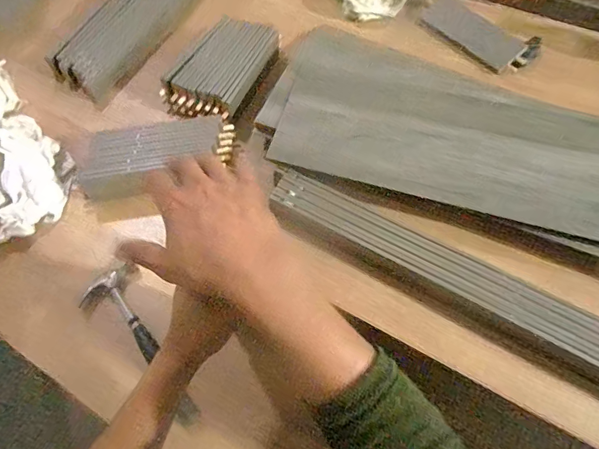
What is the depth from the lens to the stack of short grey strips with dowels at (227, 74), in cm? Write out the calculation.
Opposite edges: (162, 86), (278, 35)
Real size across the view ≈ 23.5 cm
Size in pixels = √((278 − 162)² + (86 − 35)²) = 127 px
Focal length ≈ 400 px
Depth = focal length × real size / size in pixels = 400 × 23.5 / 127 = 74.0 cm
